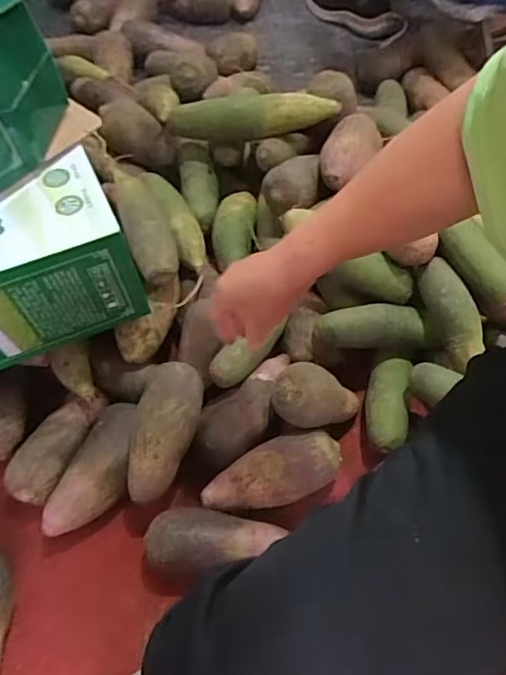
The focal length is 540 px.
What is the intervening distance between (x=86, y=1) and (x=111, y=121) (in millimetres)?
600

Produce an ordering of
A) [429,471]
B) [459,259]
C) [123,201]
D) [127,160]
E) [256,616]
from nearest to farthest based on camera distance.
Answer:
[256,616]
[429,471]
[459,259]
[123,201]
[127,160]

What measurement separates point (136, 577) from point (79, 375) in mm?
261

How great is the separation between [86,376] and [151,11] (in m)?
0.950

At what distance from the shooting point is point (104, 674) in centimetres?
56.5

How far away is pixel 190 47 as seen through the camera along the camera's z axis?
1185 mm

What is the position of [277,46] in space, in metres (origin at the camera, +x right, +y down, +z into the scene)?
(0.063, -0.628, 1.256)

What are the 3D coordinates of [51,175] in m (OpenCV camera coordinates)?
(-0.207, -0.165, 0.616)

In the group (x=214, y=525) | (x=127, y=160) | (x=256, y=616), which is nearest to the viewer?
(x=256, y=616)

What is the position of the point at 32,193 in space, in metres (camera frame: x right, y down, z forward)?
(-0.223, -0.143, 0.604)

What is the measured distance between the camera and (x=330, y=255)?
41.8cm

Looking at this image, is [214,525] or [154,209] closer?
[214,525]

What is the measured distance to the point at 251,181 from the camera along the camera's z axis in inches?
36.12

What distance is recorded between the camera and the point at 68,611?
24.30 inches

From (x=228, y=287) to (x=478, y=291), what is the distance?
37.5cm

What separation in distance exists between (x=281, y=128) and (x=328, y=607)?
2.340 feet

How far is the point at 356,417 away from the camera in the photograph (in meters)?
0.709

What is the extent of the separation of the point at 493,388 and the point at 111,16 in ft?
4.080

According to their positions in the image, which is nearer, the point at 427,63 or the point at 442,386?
the point at 442,386

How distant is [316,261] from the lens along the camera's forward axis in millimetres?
423

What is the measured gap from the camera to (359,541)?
0.851ft

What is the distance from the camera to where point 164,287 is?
719mm
